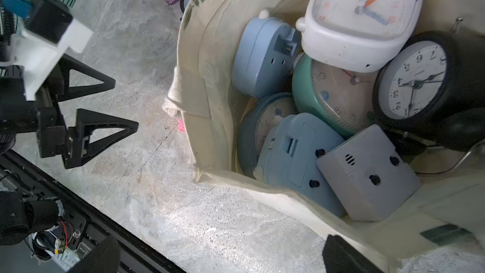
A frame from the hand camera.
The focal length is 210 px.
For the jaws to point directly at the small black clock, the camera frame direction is up.
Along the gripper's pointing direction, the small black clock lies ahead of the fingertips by 9.2 cm.
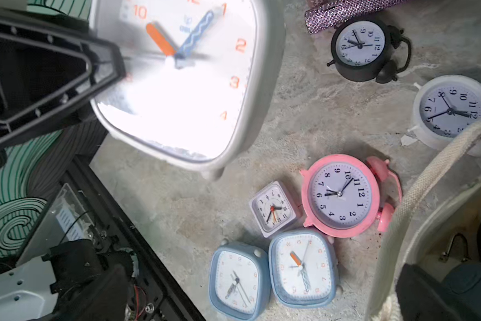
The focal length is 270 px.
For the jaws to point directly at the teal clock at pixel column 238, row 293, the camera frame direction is down.
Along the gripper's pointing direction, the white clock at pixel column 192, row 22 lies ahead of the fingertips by 7.1 cm.
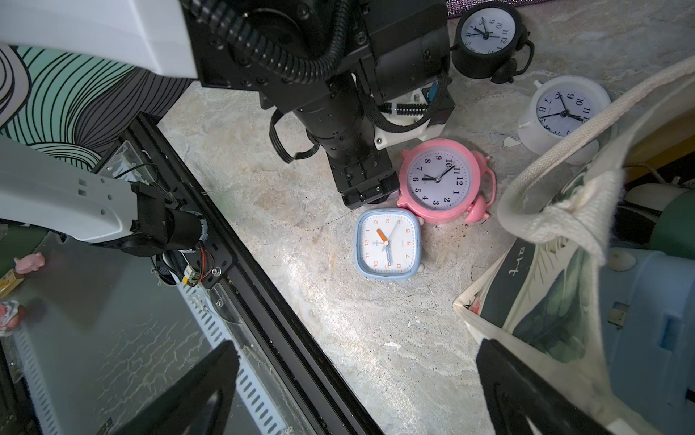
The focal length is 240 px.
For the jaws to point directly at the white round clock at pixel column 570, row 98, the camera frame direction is up.
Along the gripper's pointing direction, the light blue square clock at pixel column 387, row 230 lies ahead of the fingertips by 24.1 cm.
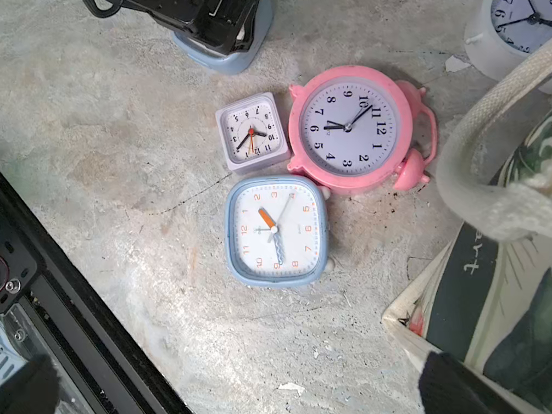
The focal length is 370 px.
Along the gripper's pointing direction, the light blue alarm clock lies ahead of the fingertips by 22.9 cm.
